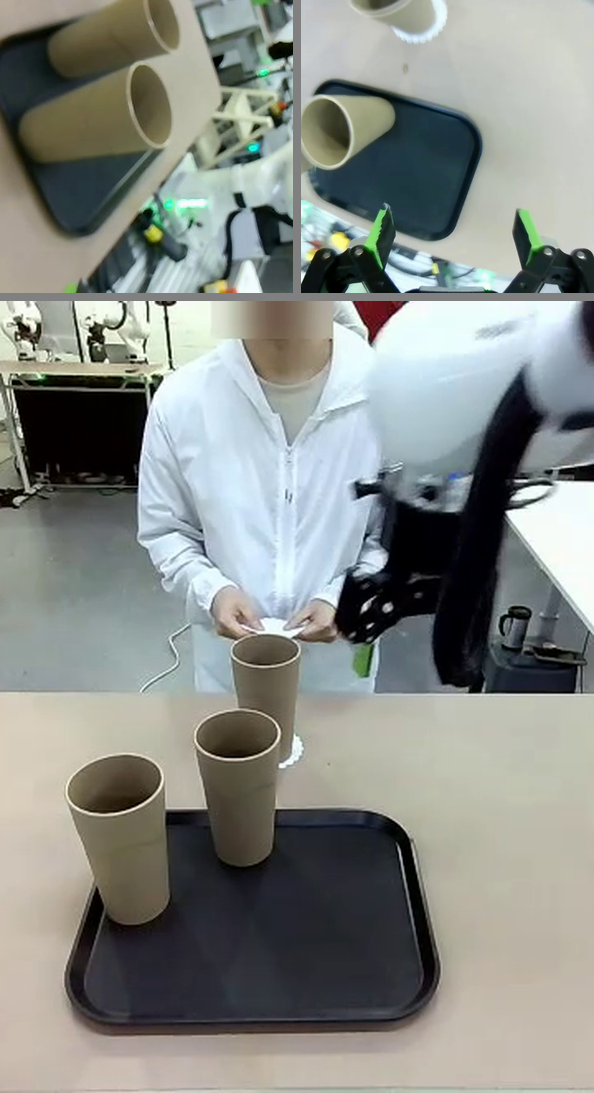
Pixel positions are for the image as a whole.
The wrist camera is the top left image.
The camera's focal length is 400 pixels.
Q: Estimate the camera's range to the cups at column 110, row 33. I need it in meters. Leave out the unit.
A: 0.441
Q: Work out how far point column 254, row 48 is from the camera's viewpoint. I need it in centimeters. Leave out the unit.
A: 227.7
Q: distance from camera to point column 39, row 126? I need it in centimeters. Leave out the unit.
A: 41.5
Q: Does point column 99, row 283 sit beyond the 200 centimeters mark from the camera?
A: no
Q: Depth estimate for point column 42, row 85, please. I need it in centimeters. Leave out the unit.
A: 48.3
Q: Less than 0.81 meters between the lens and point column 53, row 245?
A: yes
